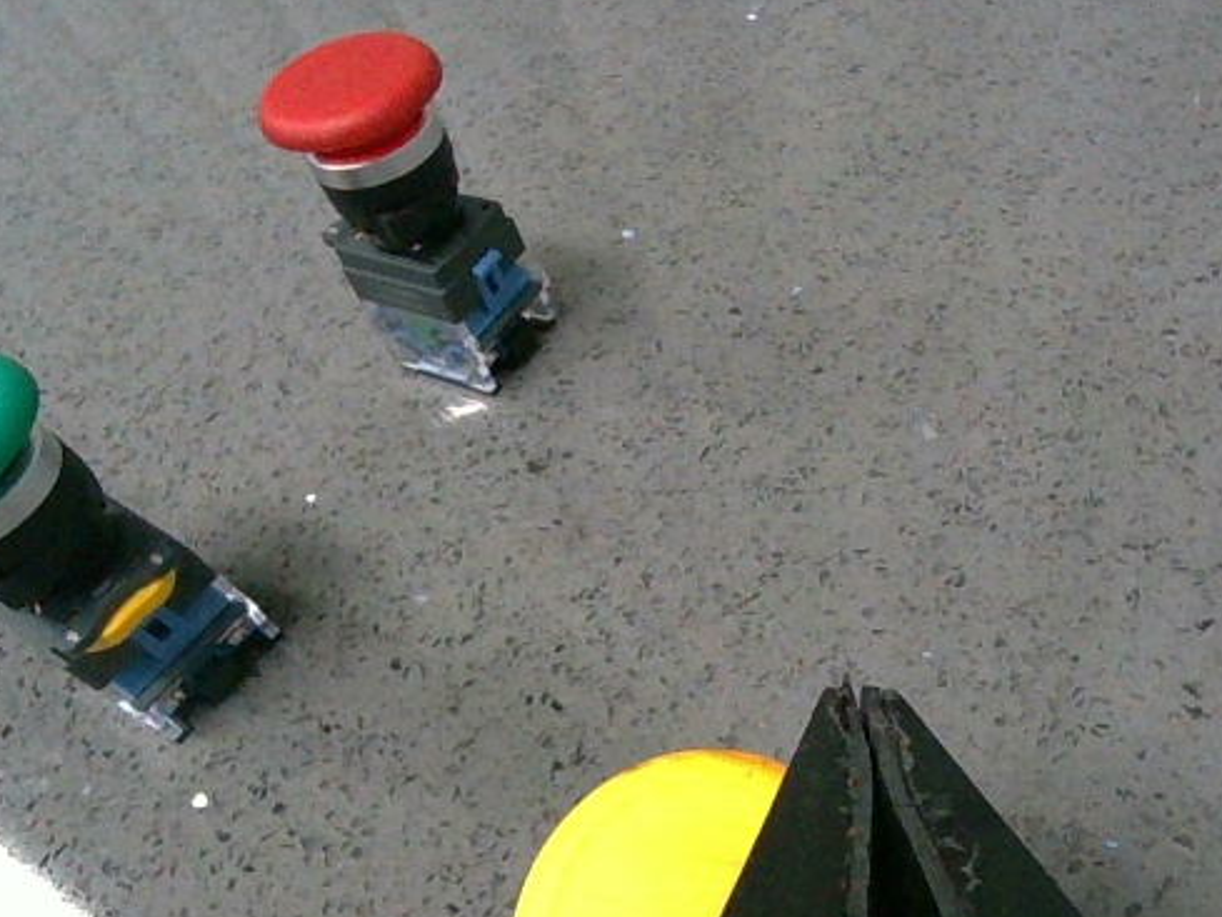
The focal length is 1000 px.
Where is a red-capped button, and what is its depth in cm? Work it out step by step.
Location: (351, 98)
Opposite edges: (263, 96), (431, 96)
Size in the image = 431 − 263 = 168 px
Actual size ≈ 3.3 cm
Depth = focal length × actual size / size in the image = 1000 × 3.3 / 168 = 19.6 cm
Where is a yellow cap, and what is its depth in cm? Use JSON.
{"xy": [633, 875], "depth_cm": 9.2}
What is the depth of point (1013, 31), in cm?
28.6
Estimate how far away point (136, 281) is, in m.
0.287
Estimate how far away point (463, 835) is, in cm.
17.2
